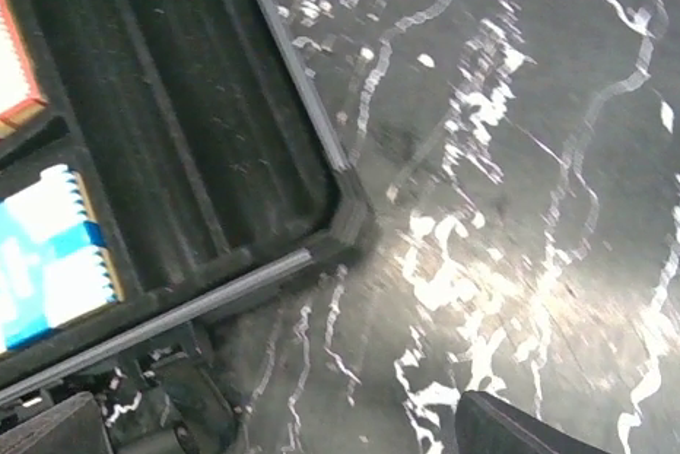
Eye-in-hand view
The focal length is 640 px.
- the black case located at x=186, y=123 lateral displacement: left 4.2 cm
- axial distance tip to the black case located at x=186, y=123: 17.1 cm
